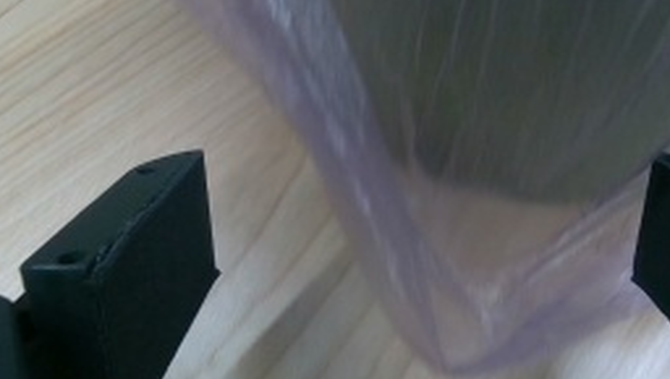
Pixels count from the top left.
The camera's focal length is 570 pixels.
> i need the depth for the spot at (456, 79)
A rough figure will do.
0.13 m
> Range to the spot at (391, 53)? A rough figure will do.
0.14 m
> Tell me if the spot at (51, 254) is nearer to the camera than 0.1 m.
Yes
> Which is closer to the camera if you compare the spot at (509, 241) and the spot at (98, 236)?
The spot at (98, 236)
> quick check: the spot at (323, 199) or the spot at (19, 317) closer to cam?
The spot at (19, 317)
